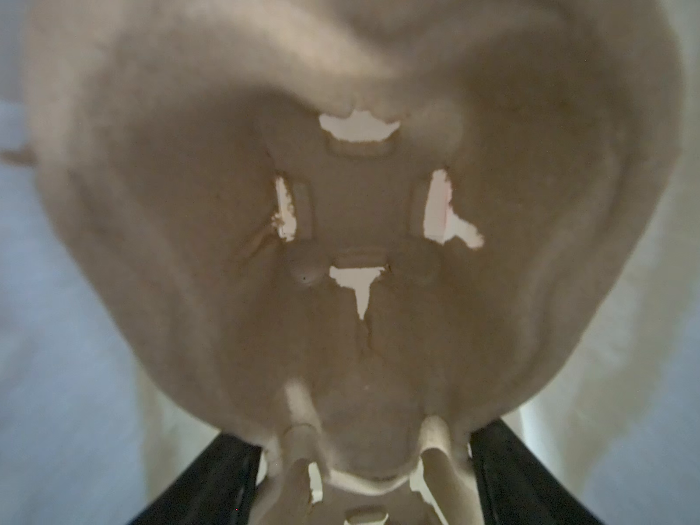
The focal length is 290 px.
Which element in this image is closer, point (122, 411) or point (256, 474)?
point (256, 474)

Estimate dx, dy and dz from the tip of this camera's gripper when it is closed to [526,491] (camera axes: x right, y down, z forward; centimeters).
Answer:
(3.3, -0.2, -3.5)

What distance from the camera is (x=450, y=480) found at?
0.078 metres

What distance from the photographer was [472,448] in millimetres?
80

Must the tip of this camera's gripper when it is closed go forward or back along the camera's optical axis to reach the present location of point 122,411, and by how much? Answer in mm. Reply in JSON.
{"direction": "forward", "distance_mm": 62}

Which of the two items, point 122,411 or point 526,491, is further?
point 122,411

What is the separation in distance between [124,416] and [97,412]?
0.012 m

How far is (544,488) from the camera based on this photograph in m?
0.060

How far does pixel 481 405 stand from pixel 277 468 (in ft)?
0.172

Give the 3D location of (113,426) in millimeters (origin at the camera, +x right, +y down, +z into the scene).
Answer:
(-119, 77, 158)

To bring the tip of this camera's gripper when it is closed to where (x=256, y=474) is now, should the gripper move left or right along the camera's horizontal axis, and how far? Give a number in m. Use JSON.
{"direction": "left", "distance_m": 0.026}

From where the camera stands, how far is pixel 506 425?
8.0 centimetres

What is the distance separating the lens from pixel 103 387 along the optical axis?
0.504ft

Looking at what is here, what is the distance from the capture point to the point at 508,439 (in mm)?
74

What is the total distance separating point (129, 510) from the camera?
17.4 cm

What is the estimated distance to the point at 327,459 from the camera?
79 millimetres

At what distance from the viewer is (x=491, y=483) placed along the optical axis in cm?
7.3

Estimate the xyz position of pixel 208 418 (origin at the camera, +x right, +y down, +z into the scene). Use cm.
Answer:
(-3.2, 3.3, 7.1)

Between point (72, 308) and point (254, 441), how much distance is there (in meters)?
0.131

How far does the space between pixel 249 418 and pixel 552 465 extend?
223 millimetres

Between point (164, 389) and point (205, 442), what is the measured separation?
12.6cm

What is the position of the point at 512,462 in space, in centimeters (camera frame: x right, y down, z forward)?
(3.8, 4.3, 6.8)

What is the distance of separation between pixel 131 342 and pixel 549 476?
0.295ft
